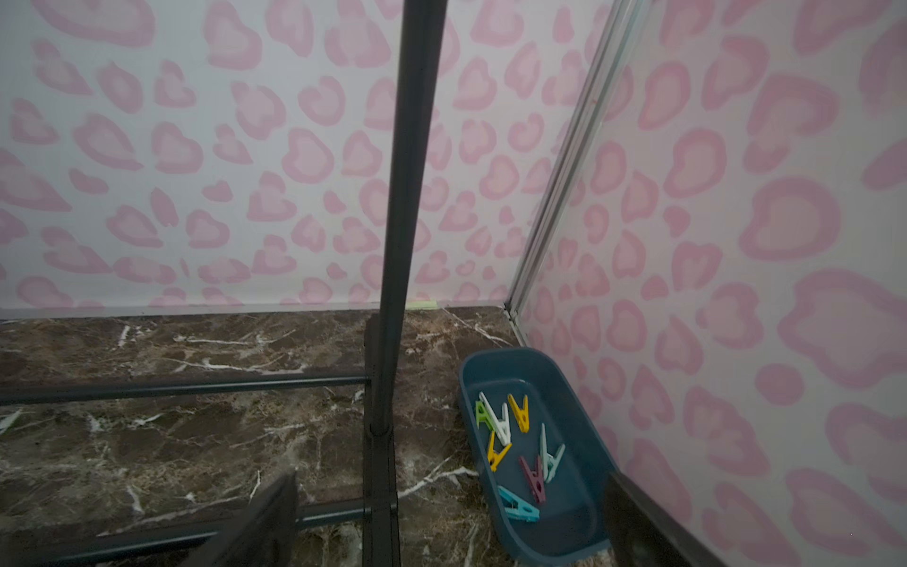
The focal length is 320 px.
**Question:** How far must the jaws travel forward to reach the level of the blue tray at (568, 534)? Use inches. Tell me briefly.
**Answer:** Approx. 6.0 in.

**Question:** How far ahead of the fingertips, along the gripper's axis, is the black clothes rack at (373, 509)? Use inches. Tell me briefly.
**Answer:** 5.3 in forward.

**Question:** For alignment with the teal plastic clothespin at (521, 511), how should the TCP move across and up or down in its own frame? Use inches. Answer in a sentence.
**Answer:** In the tool frame, pointing the fingers straight at the teal plastic clothespin at (521, 511) calls for a shift of 3.2 in to the right and 11.9 in down.

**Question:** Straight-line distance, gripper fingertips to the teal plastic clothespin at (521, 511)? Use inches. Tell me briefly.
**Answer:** approx 13.9 in

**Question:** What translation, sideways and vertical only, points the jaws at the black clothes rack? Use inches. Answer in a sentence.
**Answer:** 3.2 in to the left and 10.0 in down should do it.

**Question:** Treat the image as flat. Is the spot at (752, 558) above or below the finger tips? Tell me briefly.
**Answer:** In the image, the spot at (752, 558) is below the finger tips.

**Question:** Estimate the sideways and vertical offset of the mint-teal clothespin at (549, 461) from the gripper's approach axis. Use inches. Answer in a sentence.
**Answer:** Aligning the claw with the mint-teal clothespin at (549, 461) in gripper coordinates takes 5.2 in to the right and 11.9 in down.

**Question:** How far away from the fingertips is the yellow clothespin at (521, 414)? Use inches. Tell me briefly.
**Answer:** roughly 16.2 in

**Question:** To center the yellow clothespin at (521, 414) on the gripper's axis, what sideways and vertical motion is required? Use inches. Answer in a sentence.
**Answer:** The alignment correction needed for the yellow clothespin at (521, 414) in the gripper's frame is 4.1 in to the right and 11.2 in down.

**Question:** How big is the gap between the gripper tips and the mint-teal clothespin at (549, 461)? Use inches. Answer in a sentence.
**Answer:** The fingertips are 15.7 in from the mint-teal clothespin at (549, 461).

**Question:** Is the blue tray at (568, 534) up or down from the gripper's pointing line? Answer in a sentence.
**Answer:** In the end effector's frame, pointing straight at the blue tray at (568, 534) requires the gripper to move down.

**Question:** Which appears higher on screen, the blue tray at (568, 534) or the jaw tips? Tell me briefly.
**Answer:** The jaw tips are higher in the picture.

